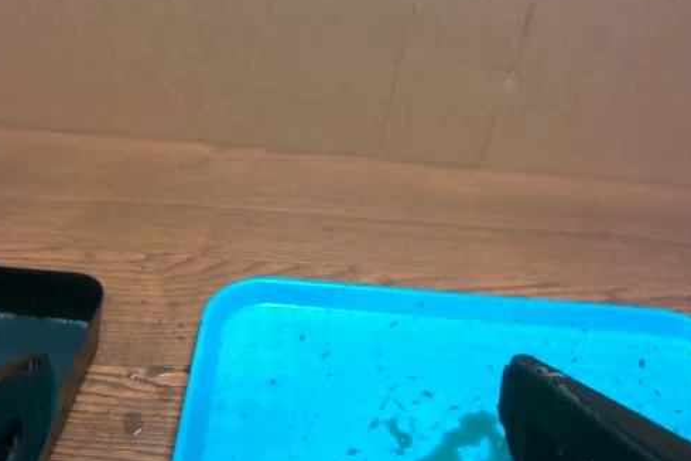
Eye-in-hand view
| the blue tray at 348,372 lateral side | right |
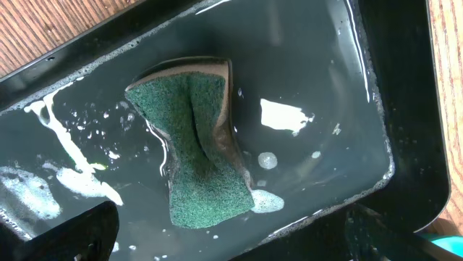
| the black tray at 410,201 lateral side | right |
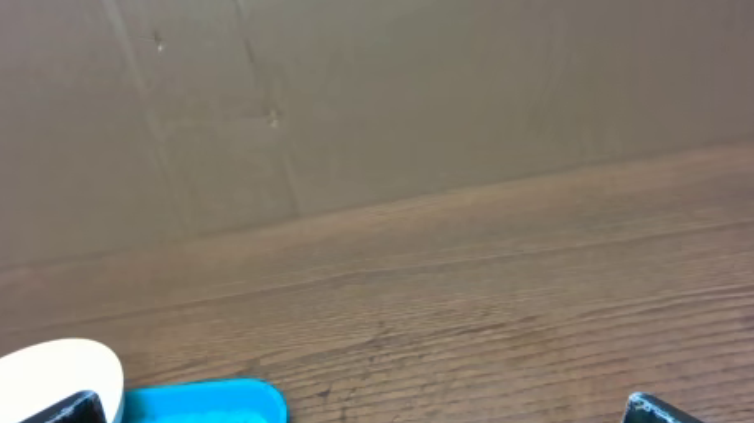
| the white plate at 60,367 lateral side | left |
